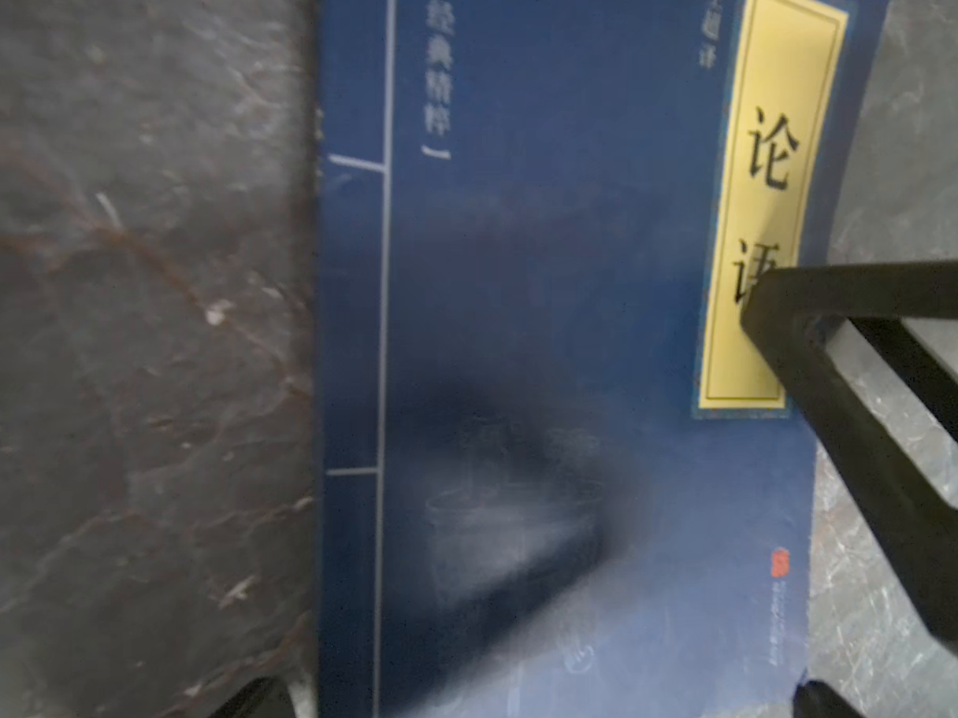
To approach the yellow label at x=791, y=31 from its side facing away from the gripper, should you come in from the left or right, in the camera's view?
right
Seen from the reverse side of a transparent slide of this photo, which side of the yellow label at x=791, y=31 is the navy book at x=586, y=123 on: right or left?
right
